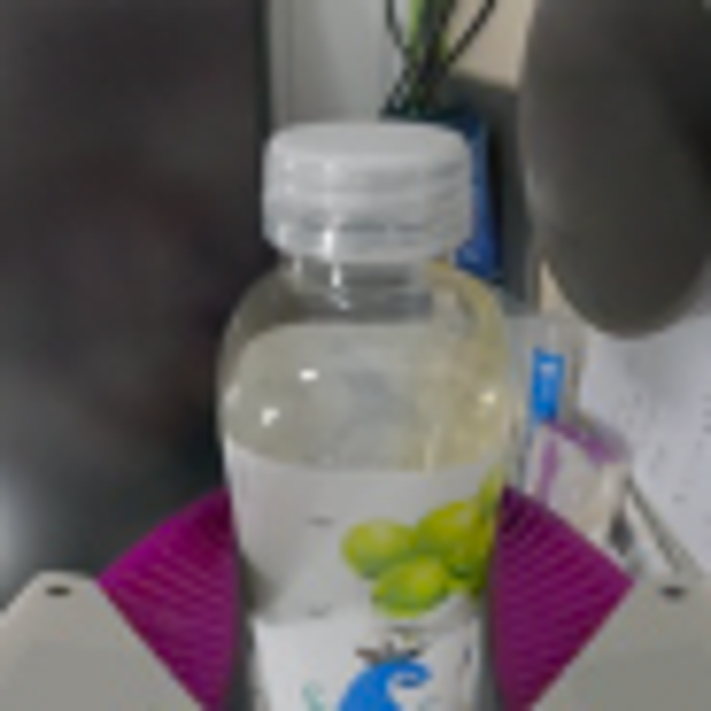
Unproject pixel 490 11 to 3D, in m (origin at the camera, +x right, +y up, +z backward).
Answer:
(0.108, 0.265, -0.473)

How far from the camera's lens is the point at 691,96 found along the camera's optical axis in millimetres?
183

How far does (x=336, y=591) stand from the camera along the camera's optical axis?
0.115 m

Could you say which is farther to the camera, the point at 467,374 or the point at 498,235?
the point at 498,235

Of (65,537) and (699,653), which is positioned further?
(65,537)

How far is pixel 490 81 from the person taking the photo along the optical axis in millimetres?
489

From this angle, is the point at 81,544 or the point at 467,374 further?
the point at 81,544

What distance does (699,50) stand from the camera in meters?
0.170

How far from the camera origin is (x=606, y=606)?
0.098 meters

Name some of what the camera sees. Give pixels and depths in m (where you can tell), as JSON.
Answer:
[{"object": "black chair", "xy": [50, 243], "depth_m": 0.473}, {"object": "clear water bottle", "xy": [390, 475]}]

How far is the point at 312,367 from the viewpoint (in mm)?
101

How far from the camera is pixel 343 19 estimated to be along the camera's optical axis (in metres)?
0.580

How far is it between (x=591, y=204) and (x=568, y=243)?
0.015 meters

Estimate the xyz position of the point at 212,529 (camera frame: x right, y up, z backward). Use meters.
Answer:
(-0.028, -0.036, -0.130)

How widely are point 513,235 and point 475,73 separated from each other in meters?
0.153

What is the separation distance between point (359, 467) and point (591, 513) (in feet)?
1.041

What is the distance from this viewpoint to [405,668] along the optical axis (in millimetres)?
128

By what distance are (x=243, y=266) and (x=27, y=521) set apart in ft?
0.934
